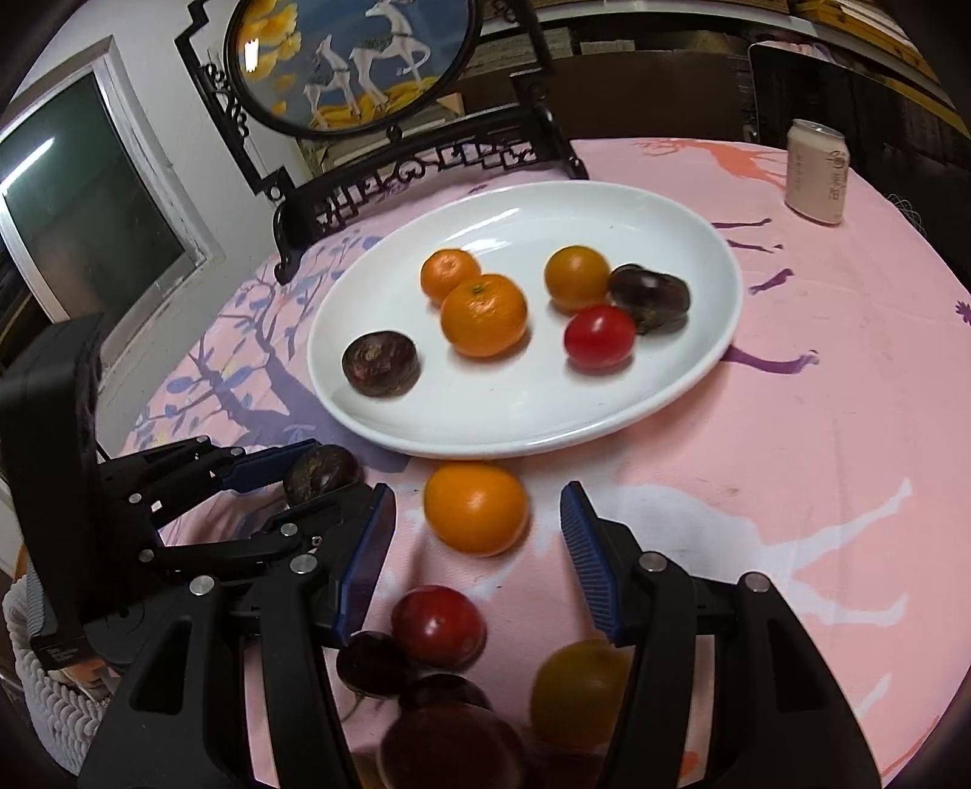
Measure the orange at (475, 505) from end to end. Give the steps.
True span: about 3.4 cm
Edges: (475, 461), (475, 556)
Apparent span = 556 - 461 = 95 px
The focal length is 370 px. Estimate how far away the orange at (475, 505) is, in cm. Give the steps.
Depth = focal length * true span / apparent span = 370 * 3.4 / 95 = 13.2 cm
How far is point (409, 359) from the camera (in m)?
0.190
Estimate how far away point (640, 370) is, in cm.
16.2
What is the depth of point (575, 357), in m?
0.162
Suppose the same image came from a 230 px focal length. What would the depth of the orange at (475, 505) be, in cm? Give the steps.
Depth = focal length * true span / apparent span = 230 * 3.4 / 95 = 8.2 cm
